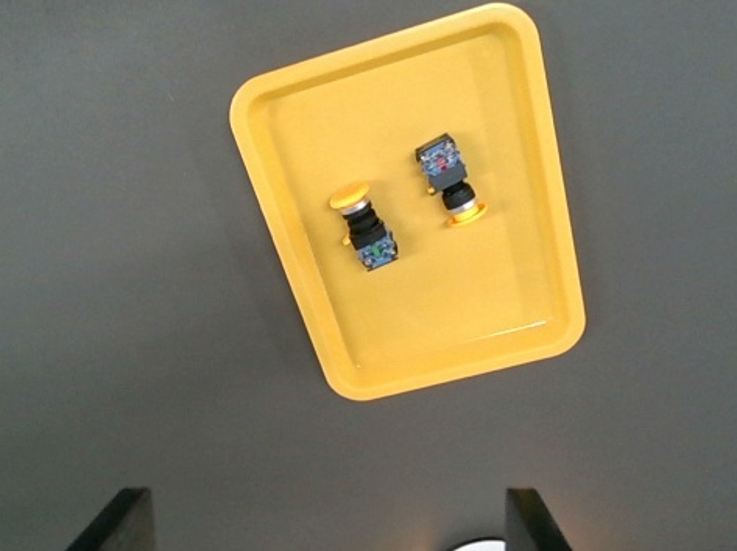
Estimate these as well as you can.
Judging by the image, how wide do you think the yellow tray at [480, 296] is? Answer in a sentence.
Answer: The span of the yellow tray at [480, 296] from edge to edge is 26.4 cm.
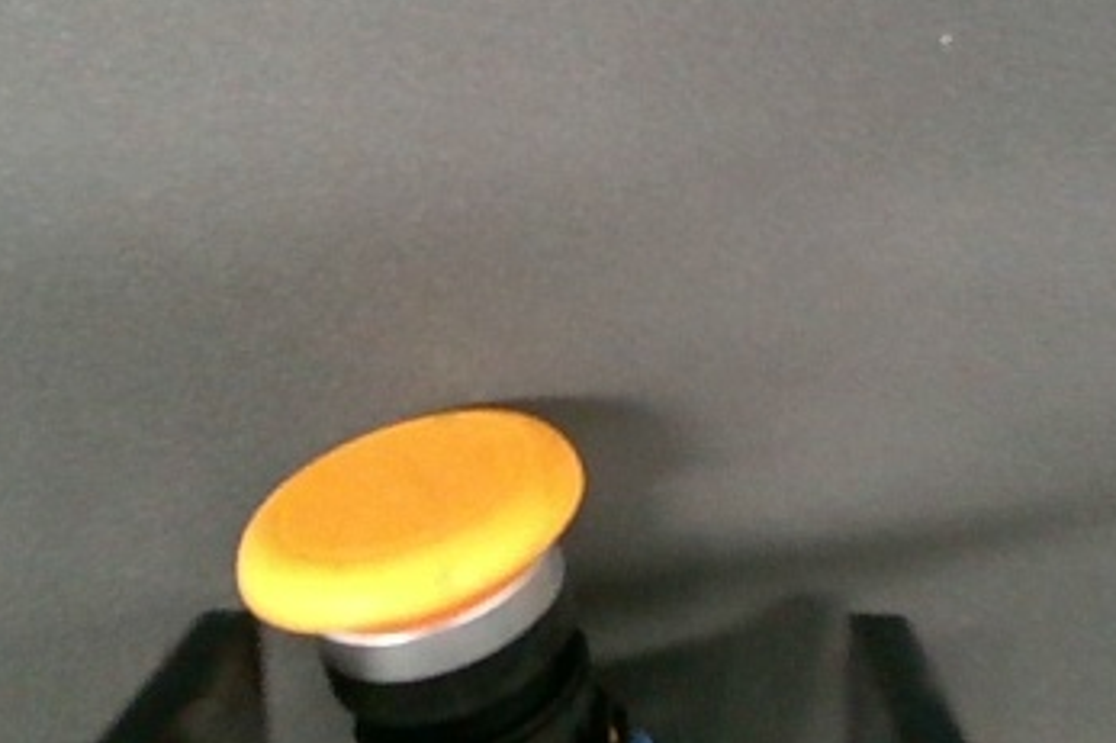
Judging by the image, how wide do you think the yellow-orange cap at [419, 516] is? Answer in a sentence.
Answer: The span of the yellow-orange cap at [419, 516] from edge to edge is 4.0 cm.
